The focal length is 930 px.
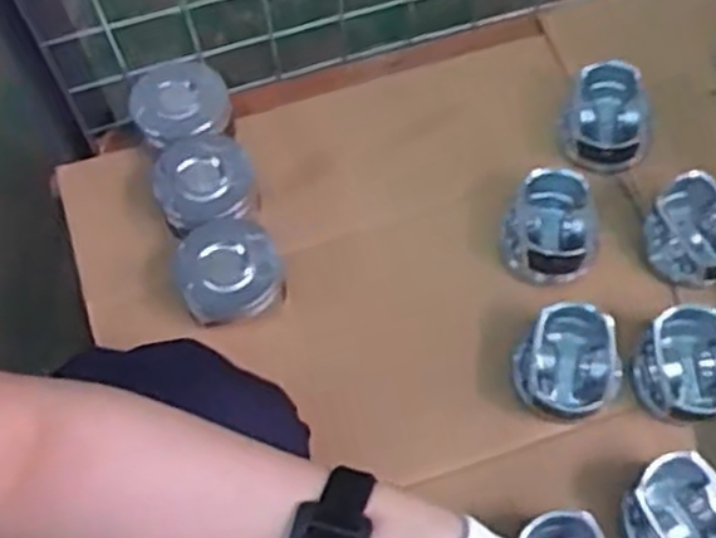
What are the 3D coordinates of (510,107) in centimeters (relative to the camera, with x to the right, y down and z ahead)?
(12.5, -13.3, 76.0)

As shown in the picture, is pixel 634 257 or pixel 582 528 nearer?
pixel 582 528

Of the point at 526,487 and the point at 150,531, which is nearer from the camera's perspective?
the point at 150,531

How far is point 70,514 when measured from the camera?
0.436 metres

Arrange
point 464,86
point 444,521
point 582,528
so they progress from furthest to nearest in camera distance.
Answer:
point 464,86 → point 582,528 → point 444,521

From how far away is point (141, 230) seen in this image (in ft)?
2.342

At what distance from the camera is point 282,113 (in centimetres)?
76.9

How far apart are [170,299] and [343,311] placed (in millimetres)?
128

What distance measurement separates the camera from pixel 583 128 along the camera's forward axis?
721 mm

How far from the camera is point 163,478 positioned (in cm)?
43.4

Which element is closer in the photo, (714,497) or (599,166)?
(714,497)

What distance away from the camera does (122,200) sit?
0.726 m

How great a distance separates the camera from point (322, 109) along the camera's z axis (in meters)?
0.770

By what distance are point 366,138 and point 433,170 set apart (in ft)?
0.203

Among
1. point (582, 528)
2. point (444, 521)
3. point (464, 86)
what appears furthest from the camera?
point (464, 86)

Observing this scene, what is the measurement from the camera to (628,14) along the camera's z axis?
2.696 ft

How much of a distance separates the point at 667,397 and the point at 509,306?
131mm

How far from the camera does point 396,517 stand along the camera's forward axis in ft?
1.395

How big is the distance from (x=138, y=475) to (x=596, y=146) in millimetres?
439

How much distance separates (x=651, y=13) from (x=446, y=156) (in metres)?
0.246

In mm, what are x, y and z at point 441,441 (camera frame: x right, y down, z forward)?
(58, 120, 647)

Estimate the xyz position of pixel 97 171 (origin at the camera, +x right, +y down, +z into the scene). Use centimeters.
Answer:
(-20.4, -7.6, 73.7)

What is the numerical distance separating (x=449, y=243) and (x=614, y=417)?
178 millimetres
